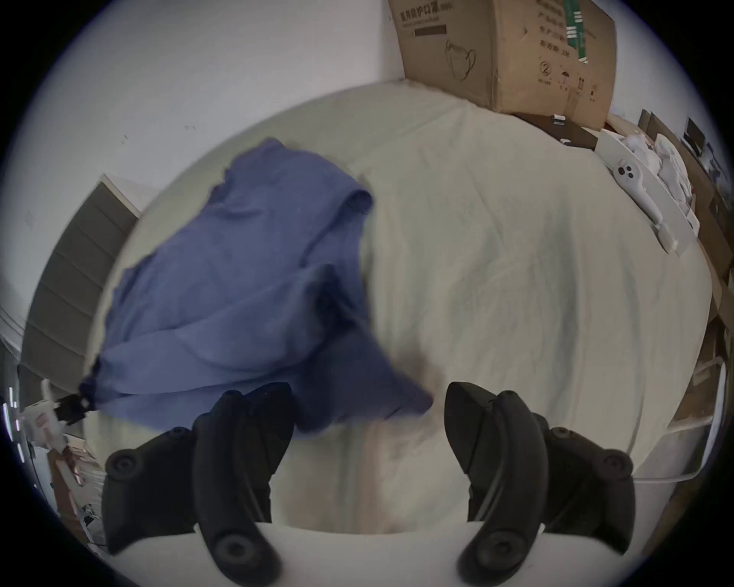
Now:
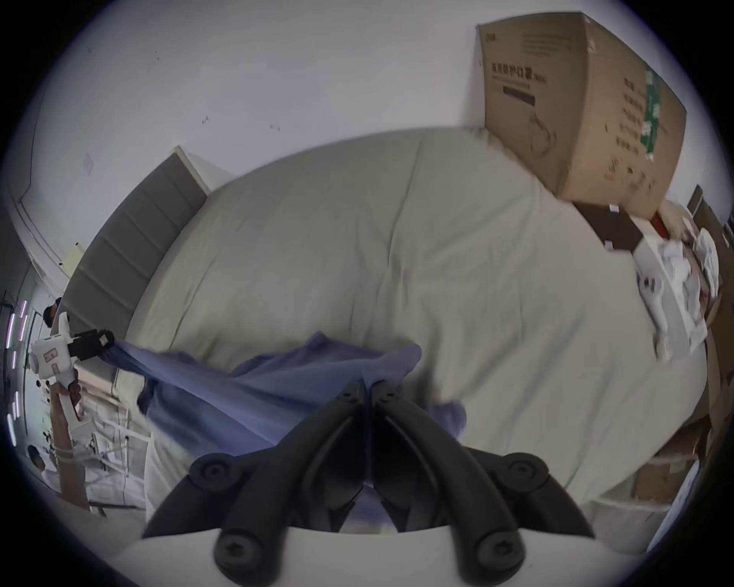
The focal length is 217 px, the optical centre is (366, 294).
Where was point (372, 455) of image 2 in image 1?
moved
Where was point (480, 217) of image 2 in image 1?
[403, 131]
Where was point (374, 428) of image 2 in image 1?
moved
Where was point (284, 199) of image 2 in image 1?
[195, 187]
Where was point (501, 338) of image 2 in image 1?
[467, 241]
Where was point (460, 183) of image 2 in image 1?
[378, 113]
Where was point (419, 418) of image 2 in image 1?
on the gripper
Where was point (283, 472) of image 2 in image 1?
on the gripper
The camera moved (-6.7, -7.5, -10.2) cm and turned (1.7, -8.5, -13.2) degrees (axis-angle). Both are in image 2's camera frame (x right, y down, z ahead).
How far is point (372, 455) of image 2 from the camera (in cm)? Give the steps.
In image 1: it moved, so can't triangulate
Depth by eye: about 8.4 cm
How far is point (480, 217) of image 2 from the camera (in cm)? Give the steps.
In image 1: (403, 131)
Lens distortion: too large to triangulate
Depth by eye: about 37.1 cm
